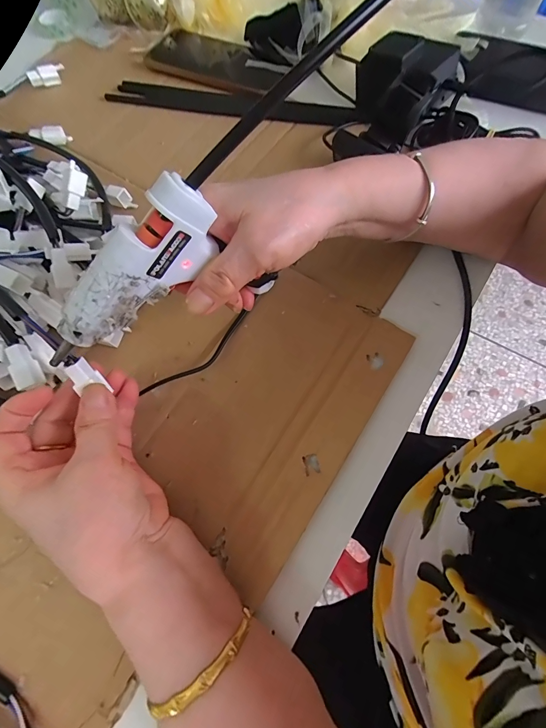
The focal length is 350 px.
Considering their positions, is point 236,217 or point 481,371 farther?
point 481,371

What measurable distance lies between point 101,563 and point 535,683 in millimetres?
212

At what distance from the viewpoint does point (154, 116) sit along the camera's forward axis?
0.39 meters

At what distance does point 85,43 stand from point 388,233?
0.48m

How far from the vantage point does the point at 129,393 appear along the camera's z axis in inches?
9.90

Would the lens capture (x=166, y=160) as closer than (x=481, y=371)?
Yes

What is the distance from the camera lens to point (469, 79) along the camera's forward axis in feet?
1.18

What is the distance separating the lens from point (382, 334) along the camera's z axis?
28.1 centimetres

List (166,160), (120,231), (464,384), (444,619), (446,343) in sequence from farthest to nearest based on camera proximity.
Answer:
(464,384), (166,160), (446,343), (444,619), (120,231)

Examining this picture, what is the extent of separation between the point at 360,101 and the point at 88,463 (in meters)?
0.42

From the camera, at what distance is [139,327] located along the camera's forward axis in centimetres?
30.1

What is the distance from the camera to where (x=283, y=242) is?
18.8cm

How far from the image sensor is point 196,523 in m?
0.25

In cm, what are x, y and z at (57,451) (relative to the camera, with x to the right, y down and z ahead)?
(-13.0, 5.3, 22.7)

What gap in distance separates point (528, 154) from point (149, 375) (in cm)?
32.5

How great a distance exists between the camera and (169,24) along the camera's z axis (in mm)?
442

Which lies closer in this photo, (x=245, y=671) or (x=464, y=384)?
(x=245, y=671)

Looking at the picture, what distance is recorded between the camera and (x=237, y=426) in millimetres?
269

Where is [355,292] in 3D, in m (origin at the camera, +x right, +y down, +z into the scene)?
(0.071, -0.061, 0.293)

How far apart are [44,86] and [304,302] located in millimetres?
417

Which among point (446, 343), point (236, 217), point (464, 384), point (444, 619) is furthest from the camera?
point (464, 384)

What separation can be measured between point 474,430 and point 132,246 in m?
1.07

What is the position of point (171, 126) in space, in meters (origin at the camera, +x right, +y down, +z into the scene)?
(-0.109, -0.260, 0.384)
